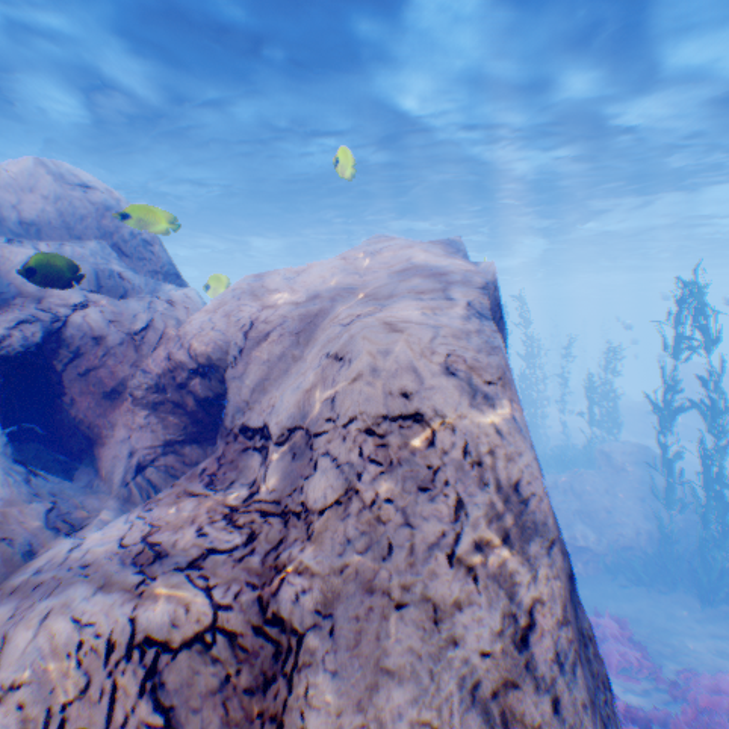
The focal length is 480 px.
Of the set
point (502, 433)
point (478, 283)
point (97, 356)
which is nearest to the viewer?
point (502, 433)

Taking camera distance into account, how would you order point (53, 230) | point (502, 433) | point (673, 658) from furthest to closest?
point (673, 658) > point (53, 230) > point (502, 433)

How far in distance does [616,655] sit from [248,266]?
43940 mm

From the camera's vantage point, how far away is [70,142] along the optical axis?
16.6m

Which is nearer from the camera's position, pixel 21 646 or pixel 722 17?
pixel 21 646

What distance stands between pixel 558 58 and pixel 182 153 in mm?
13362

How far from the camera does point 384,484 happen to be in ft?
9.68

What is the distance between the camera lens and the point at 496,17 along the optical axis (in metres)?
10.2

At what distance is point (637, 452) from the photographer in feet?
63.5

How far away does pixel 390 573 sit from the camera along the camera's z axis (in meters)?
2.71

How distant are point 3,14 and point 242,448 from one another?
1219cm

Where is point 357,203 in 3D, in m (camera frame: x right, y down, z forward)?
(-0.41, -8.55, 24.88)

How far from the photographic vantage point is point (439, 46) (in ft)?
36.6

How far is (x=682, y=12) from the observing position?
10.2m

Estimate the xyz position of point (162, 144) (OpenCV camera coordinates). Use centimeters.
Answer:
(-752, -818, 1681)

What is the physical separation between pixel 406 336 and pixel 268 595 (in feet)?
5.88

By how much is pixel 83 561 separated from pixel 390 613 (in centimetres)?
218

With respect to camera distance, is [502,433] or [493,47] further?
[493,47]

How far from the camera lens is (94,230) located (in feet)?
24.2

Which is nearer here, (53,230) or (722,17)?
(53,230)

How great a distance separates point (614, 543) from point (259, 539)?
647 inches

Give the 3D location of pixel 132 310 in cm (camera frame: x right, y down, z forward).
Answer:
(-277, -65, 555)

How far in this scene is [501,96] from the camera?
13.7 meters
